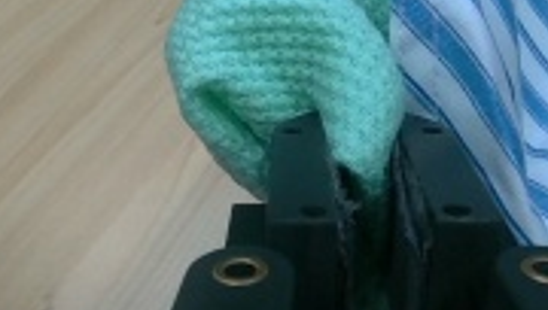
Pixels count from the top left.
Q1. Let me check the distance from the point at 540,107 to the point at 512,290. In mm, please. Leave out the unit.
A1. 57

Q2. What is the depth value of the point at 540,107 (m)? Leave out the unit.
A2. 0.114

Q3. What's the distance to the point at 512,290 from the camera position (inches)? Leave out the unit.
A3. 2.6

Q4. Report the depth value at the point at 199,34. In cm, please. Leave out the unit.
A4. 10.3

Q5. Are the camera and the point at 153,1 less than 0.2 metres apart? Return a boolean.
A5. False

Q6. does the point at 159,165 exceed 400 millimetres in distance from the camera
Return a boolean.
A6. False

